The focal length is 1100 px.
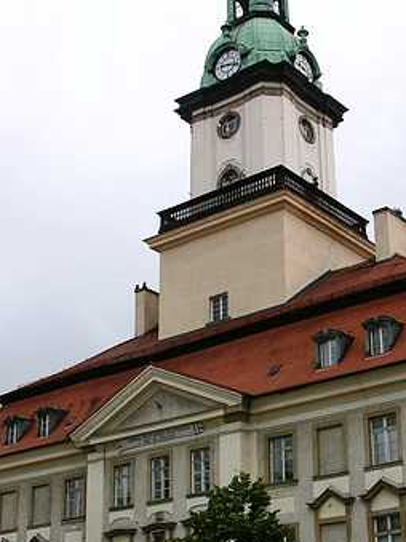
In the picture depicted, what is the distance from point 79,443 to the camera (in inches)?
1604

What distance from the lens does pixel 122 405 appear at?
130 ft

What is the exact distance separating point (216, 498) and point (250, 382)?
8.74 metres

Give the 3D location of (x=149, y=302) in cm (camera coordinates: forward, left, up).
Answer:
(5052, 245, -147)

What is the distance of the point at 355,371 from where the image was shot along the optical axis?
33925 millimetres

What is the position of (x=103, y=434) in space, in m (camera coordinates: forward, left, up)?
(40.18, 3.67, -5.98)

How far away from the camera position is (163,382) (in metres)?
38.6

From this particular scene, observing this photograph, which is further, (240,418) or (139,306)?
(139,306)

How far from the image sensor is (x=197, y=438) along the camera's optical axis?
3746cm

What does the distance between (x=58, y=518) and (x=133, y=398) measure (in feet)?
19.5

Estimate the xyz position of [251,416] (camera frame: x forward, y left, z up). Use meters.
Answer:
(36.60, -1.63, -4.88)

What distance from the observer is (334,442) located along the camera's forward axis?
3431 cm

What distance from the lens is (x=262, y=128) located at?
1875 inches

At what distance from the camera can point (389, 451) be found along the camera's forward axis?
3294 centimetres

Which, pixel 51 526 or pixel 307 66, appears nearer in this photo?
pixel 51 526

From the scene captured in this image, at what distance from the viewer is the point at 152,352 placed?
141ft

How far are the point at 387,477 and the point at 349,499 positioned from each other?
1.41 metres

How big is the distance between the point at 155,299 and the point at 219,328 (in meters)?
9.66

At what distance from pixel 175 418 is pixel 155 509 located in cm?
323

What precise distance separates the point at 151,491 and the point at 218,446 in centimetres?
338
